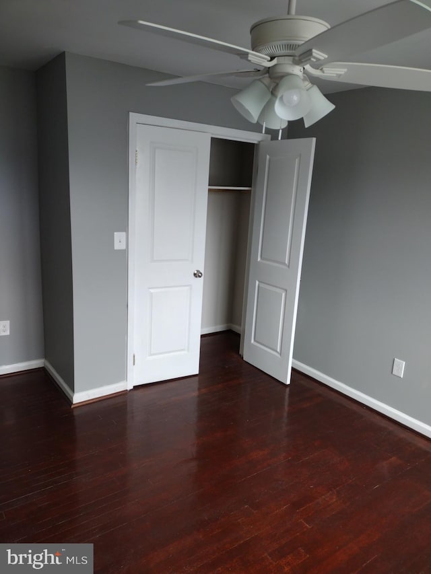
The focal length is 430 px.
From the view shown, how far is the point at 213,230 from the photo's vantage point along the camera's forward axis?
14.5 feet

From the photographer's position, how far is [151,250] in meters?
3.21

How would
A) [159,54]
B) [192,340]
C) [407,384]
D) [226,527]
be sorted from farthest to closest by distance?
[192,340], [407,384], [159,54], [226,527]

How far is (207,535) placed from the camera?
1.99m

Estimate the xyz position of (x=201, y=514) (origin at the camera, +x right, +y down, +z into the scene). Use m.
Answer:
(-0.07, 1.12, 2.12)

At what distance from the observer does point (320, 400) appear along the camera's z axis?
3336 millimetres

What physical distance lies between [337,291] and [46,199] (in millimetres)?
2336

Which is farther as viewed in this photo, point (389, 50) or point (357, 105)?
point (357, 105)

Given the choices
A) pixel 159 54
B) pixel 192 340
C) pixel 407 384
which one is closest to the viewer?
pixel 159 54

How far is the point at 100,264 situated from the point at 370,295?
1.97 metres

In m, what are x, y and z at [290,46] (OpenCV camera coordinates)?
(0.24, -0.76, 1.36)

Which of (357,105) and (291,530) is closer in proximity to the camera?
(291,530)

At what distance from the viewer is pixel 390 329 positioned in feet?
10.0

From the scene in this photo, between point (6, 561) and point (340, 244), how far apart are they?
9.37 ft

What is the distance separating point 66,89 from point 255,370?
8.55 ft

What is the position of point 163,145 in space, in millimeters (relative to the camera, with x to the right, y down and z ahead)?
(-369, -1018, 3068)

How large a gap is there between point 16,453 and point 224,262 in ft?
8.97

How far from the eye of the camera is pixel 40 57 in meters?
2.73

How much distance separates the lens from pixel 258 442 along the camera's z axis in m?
2.74

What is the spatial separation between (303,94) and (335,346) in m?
2.43

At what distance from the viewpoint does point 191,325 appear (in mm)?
3551

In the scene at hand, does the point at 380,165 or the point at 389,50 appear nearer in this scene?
the point at 389,50

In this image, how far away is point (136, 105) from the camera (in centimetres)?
288
